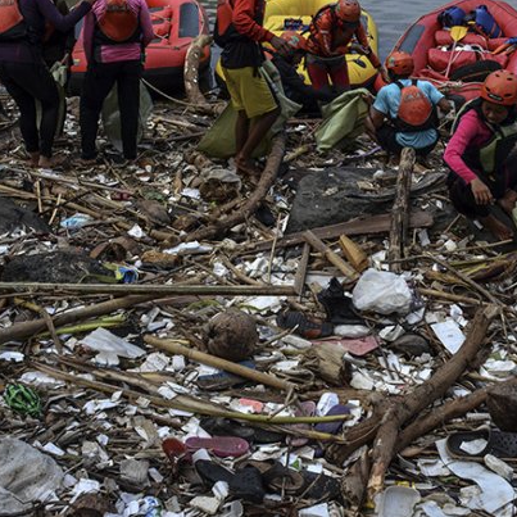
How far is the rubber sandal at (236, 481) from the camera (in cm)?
377.9
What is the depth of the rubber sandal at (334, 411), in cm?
419.5
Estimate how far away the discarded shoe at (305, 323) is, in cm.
498.0
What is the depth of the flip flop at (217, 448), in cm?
400.4
